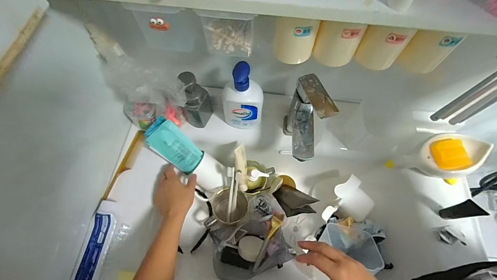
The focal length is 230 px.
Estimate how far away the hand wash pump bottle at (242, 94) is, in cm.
50.0
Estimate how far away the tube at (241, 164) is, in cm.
55.5
